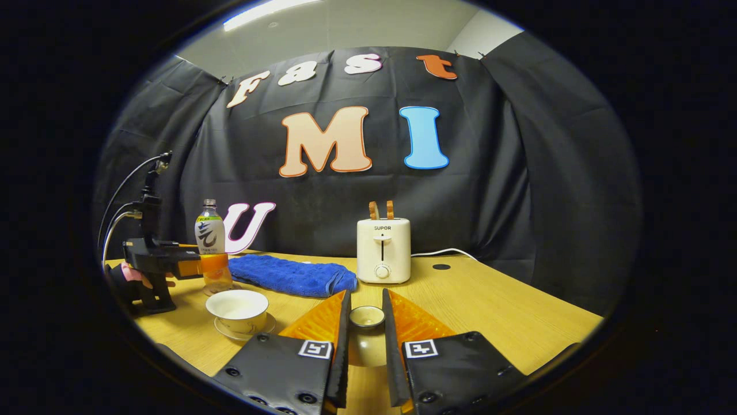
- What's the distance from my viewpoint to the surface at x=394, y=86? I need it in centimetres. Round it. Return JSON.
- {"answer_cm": 65}
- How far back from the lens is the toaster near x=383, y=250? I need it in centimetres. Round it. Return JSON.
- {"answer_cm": 41}
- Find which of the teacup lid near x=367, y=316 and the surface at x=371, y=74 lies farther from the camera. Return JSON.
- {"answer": "surface at x=371, y=74"}
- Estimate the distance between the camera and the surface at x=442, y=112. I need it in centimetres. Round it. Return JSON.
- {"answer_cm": 62}
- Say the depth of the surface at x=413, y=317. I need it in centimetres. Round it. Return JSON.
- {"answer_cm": 9}
